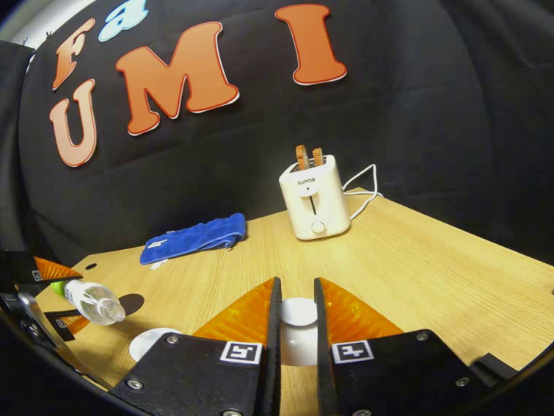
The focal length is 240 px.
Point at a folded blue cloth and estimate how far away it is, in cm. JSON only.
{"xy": [195, 238], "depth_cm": 57.0}
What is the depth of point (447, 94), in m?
0.50
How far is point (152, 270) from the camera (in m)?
0.46
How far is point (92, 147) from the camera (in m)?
0.56
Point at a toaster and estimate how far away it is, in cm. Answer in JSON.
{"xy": [315, 206], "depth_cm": 43.3}
